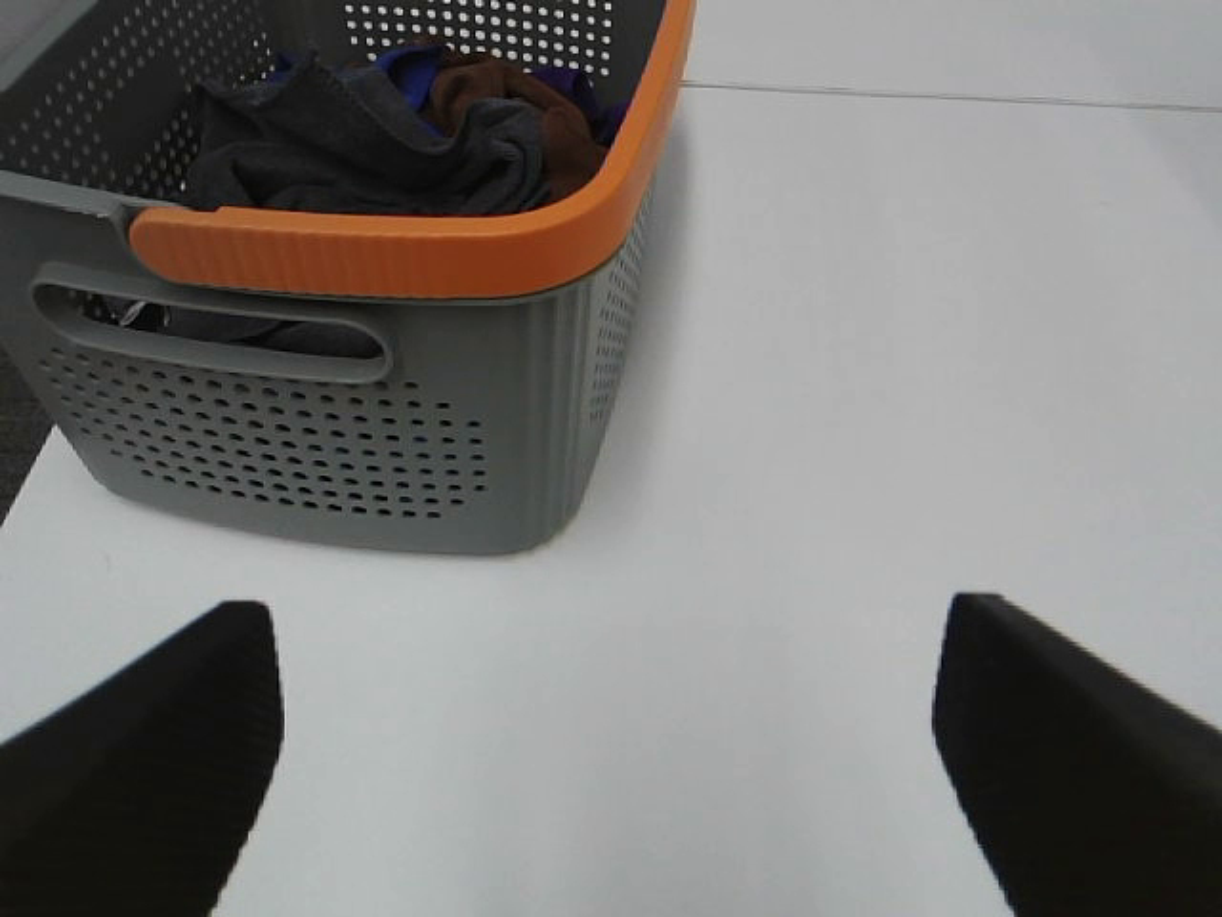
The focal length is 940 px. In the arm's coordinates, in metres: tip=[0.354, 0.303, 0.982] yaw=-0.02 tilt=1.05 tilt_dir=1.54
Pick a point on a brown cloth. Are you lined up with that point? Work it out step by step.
Brown cloth: pixel (564, 138)
Going straight down, the gripper lands: below the picture
Gap right in the picture ≈ -0.015 m
Gap up in the picture ≈ 0.367 m
Picture right, in the arm's axes = (cos(yaw), sin(yaw)) = (cos(-0.02), sin(-0.02)) = (1.000, -0.020)
Picture up, in the arm's axes = (-sin(yaw), cos(yaw)) = (0.020, 1.000)
Move = gap right × picture right + gap up × picture up = -0.015 × (1.000, -0.020) + 0.367 × (0.020, 1.000) = (-0.008, 0.367) m
New position = tip + move = (0.354, 0.303) + (-0.008, 0.367) = (0.346, 0.670) m
Distance to move = √((-0.008)² + 0.367²) = 0.367 m
Lined up (within 0.02 m)? 0.367 ≥ 0.02, so no
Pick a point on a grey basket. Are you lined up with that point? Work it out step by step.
Grey basket: pixel (384, 251)
Going straight down, the gripper lands: below the picture
Gap right in the picture ≈ -0.061 m
Gap up in the picture ≈ 0.157 m
Picture right, in the arm's axes = (cos(yaw), sin(yaw)) = (cos(-0.02), sin(-0.02)) = (1.000, -0.020)
Picture up, in the arm's axes = (-sin(yaw), cos(yaw)) = (0.020, 1.000)
Move = gap right × picture right + gap up × picture up = -0.061 × (1.000, -0.020) + 0.157 × (0.020, 1.000) = (-0.058, 0.158) m
New position = tip + move = (0.354, 0.303) + (-0.058, 0.158) = (0.296, 0.461) m
Distance to move = √((-0.058)² + 0.158²) = 0.168 m
Lined up (within 0.02 m)? 0.168 ≥ 0.02, so no
